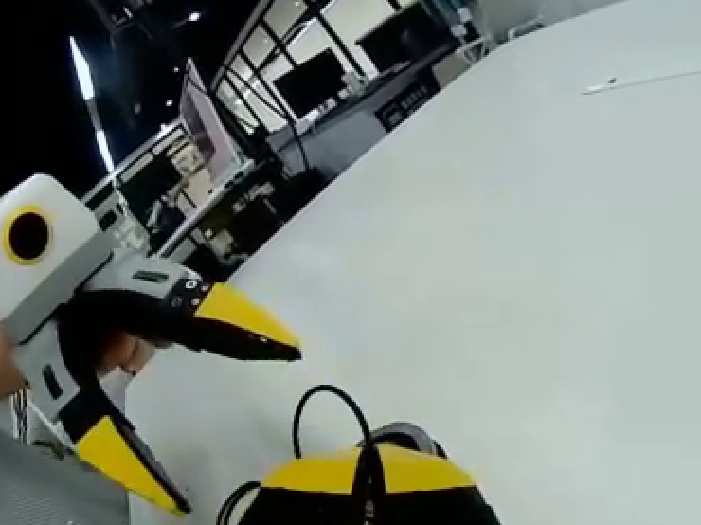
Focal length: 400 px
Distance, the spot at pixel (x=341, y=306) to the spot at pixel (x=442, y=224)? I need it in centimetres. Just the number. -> 10.4
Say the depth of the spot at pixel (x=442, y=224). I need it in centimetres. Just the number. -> 32.0
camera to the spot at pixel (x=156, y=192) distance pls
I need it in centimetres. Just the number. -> 312.3
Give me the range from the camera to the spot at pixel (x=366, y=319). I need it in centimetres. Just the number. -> 27.6
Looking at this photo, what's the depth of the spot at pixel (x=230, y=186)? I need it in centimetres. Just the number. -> 69.9
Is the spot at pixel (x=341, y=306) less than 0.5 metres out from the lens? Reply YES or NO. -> YES
